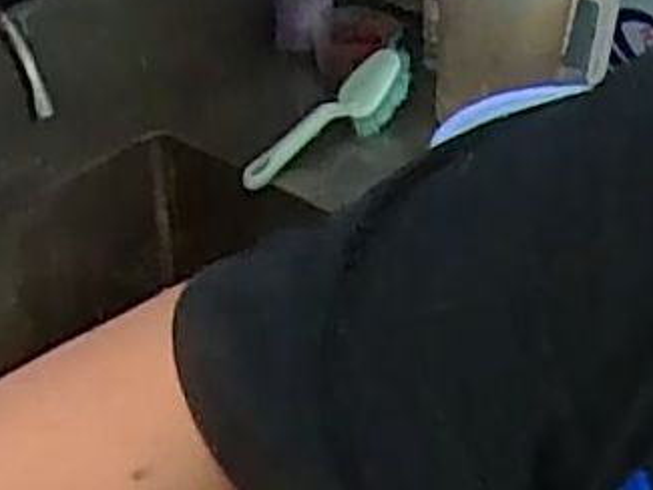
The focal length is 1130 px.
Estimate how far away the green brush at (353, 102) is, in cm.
131.7
